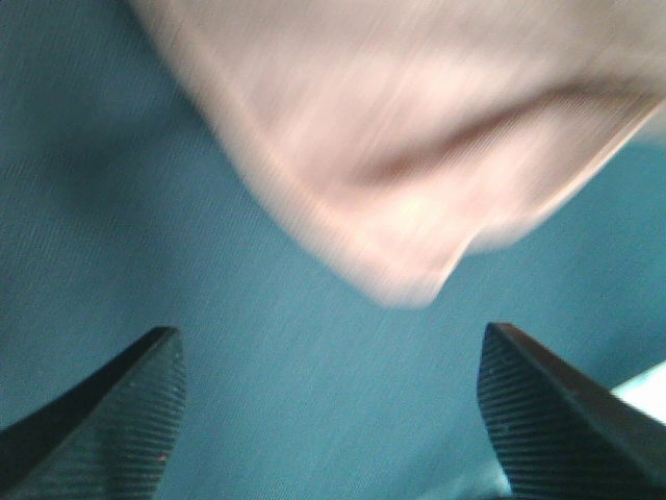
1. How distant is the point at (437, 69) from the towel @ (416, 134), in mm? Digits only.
35
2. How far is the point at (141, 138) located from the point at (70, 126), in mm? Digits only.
28
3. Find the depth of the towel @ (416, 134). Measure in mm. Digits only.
273
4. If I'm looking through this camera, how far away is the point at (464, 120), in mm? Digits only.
280
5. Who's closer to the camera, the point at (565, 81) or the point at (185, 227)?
point at (185, 227)
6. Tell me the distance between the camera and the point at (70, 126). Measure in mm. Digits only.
222
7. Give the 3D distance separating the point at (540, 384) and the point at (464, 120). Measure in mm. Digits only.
209
